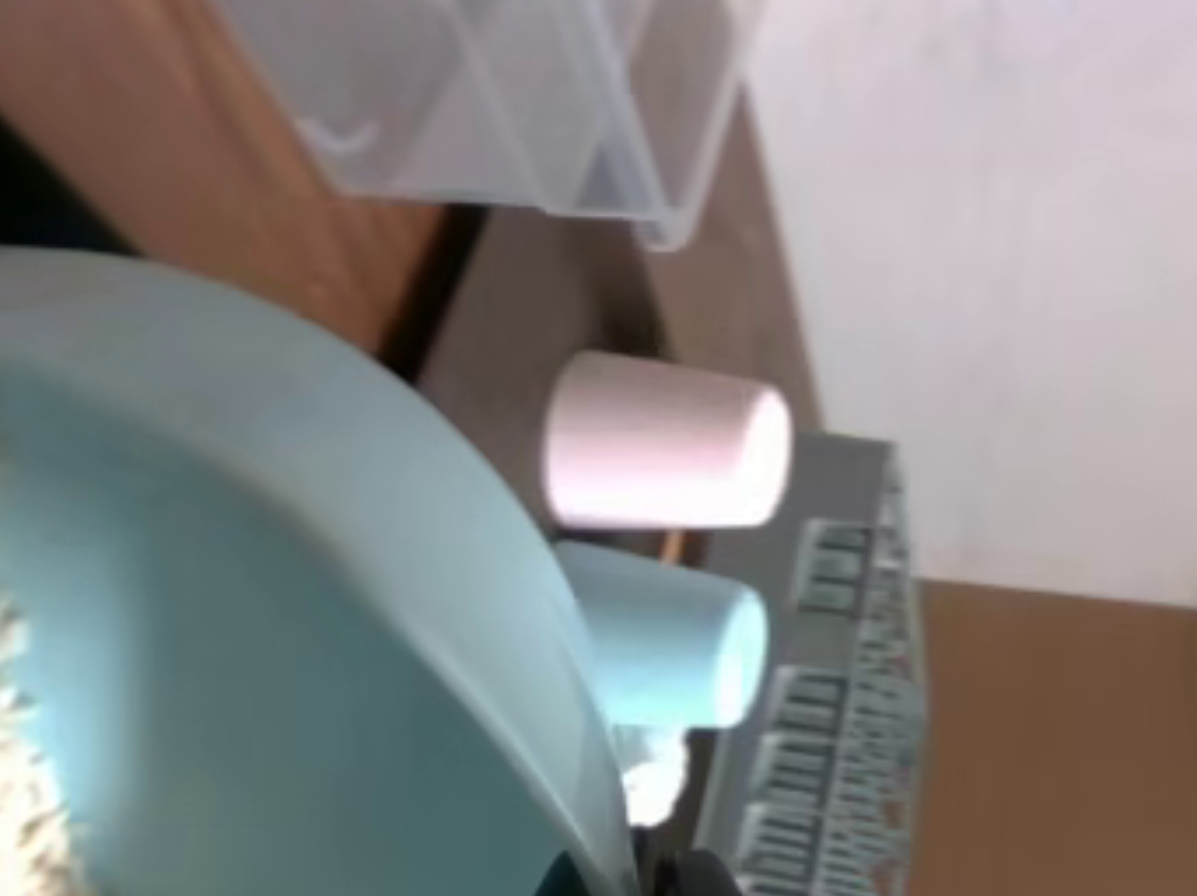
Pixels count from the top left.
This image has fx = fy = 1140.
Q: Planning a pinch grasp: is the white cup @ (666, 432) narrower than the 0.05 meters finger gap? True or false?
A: false
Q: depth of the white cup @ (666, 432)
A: Close to 0.442 meters.
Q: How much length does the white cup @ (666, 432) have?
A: About 0.097 meters, I think.
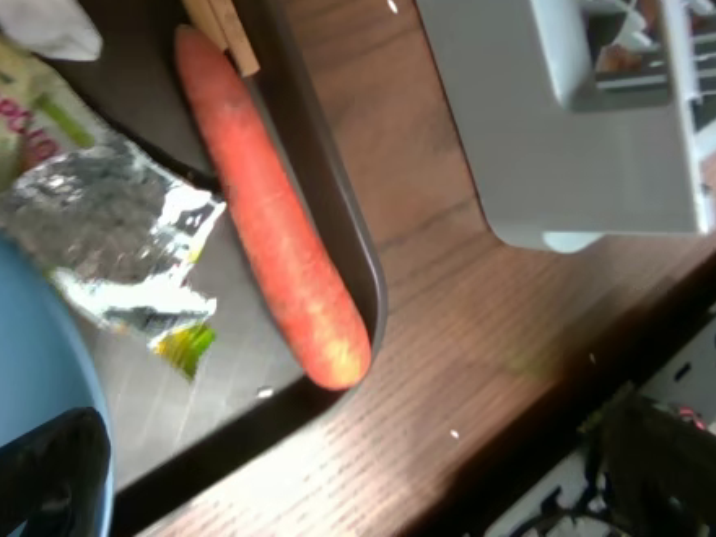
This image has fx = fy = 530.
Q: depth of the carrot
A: Close to 0.185 meters.
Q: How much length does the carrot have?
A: About 0.133 meters, I think.
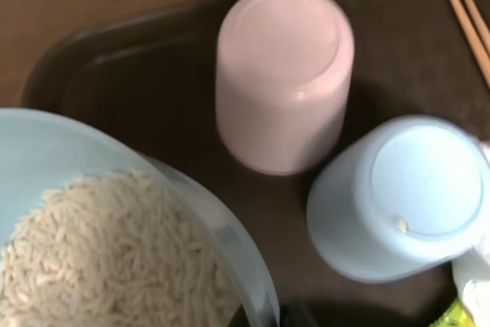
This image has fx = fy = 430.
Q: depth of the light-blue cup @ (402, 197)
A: Close to 0.161 meters.
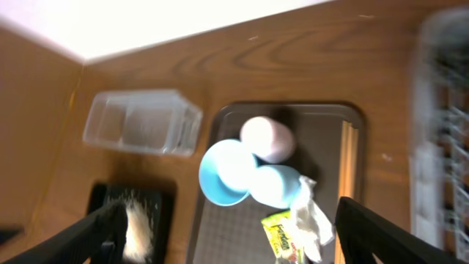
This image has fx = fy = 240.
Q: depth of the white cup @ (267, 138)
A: Close to 0.373 meters.
